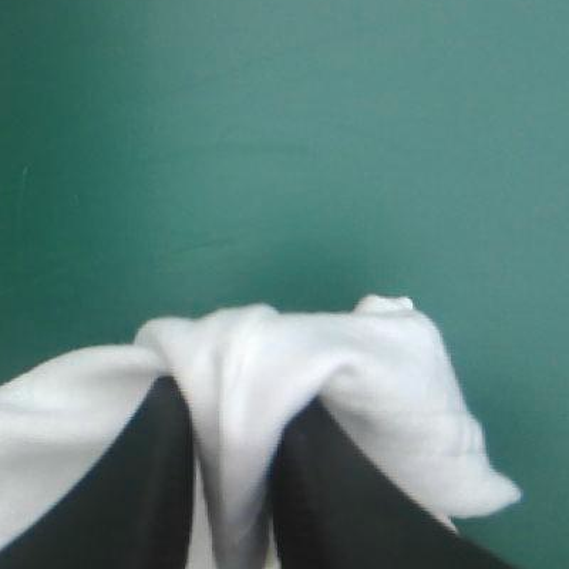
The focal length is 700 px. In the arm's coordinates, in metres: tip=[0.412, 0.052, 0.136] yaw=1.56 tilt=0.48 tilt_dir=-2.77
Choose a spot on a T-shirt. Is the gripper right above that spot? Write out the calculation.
T-shirt: at (259, 362)
Going straight down, the gripper lands at: (222, 426)
Offset right in the picture ≈ 0.008 m
Offset up in the picture ≈ 0.013 m
Picture right, in the arm's axes = (cos(yaw), sin(yaw)) = (cos(1.56), sin(1.56)) = (0.011, 1.000)
Picture up, in the arm's axes = (-sin(yaw), cos(yaw)) = (-1.000, 0.011)
Move = offset right * picture right + offset up * picture up = 0.008 * (0.011, 1.000) + 0.013 * (-1.000, 0.011) = (-0.013, 0.008) m
Target = tip + move = (0.412, 0.052) + (-0.013, 0.008) = (0.399, 0.060) m
Distance to move = sqrt((-0.013)^2 + 0.008^2) = 0.015 m
Lined up (within 0.02 m)? 0.015 < 0.02, so yes
